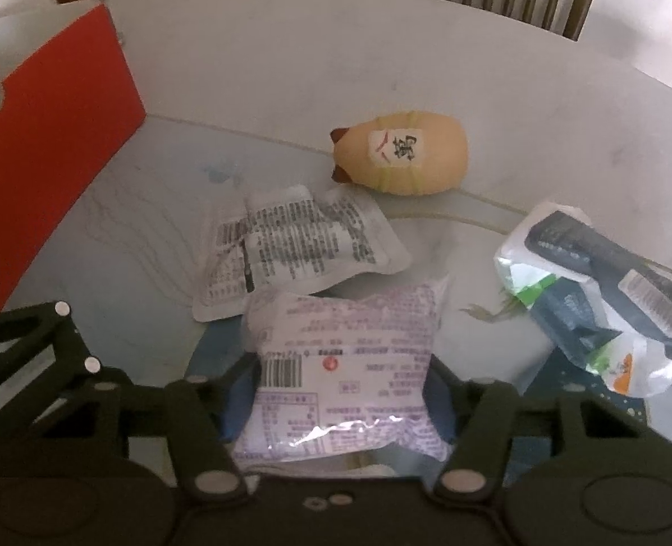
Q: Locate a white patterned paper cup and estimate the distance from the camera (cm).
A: no white patterned paper cup in this image
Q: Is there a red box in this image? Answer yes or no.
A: yes
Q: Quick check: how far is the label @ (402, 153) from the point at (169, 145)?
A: about 17.3 cm
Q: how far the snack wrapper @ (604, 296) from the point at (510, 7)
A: about 101.1 cm
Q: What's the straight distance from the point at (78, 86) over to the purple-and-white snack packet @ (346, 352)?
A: about 24.5 cm
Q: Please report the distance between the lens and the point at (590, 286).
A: about 15.1 cm
